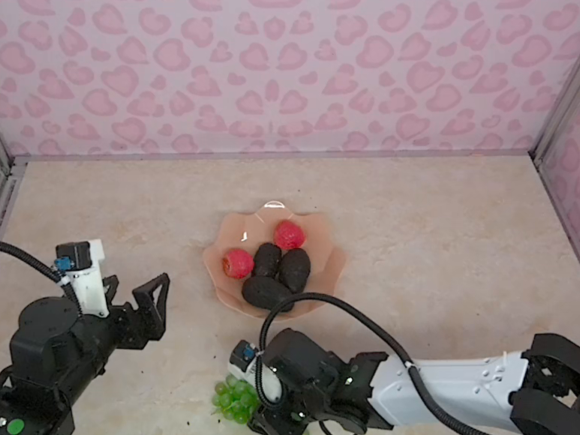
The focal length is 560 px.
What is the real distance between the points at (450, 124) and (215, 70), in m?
0.520
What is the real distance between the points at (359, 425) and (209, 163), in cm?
71.5
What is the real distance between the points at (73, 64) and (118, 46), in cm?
10.2
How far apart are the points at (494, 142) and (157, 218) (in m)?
0.763
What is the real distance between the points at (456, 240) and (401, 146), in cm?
26.8
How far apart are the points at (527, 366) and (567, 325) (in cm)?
57.6
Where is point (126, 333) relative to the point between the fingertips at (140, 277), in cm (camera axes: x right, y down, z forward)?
0.0, 5.4, -9.1
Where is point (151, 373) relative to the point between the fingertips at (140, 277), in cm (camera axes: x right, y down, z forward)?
-1.3, 17.9, 16.8
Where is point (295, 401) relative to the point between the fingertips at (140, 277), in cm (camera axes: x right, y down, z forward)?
20.7, 16.3, -0.8
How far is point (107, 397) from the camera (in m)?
0.892
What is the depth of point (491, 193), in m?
1.189
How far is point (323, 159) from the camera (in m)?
1.233
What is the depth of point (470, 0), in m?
0.996
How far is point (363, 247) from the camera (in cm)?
107.6
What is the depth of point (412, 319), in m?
0.979
